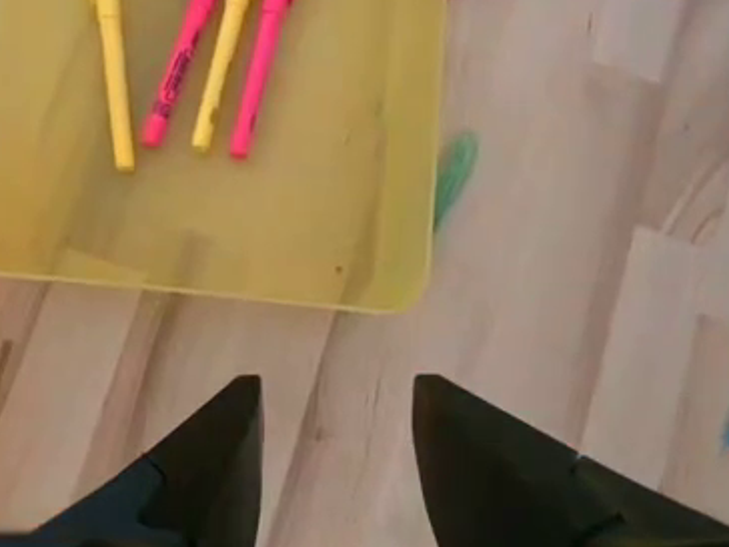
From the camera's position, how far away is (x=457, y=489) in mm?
90

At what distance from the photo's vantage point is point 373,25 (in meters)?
0.348

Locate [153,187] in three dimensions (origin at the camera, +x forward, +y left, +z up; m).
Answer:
(0.311, 0.104, 0.042)

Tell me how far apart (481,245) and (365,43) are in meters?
0.122

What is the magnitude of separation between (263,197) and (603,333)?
18.9 centimetres

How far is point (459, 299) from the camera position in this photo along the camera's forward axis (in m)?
0.338

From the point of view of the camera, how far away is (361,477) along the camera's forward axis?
0.315 meters

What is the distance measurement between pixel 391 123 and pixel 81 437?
21.9 centimetres

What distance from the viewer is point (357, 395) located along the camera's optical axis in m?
0.320

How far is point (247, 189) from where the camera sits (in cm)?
32.1

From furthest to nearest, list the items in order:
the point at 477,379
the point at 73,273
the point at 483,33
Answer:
1. the point at 483,33
2. the point at 477,379
3. the point at 73,273

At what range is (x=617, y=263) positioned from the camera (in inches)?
14.15

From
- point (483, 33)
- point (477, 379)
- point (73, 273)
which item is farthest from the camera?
point (483, 33)

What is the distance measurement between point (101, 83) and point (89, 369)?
0.465 ft

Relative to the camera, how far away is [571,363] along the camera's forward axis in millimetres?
346

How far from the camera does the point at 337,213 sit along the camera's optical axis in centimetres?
33.0

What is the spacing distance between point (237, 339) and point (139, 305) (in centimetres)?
5.0

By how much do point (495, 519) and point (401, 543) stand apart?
0.261 metres

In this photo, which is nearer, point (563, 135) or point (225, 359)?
point (225, 359)

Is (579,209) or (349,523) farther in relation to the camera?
(579,209)

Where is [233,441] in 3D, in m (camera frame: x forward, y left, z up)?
(0.077, 0.016, -0.021)

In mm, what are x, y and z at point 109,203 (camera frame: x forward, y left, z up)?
(305, 125, 34)

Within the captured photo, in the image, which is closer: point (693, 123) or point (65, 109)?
point (65, 109)
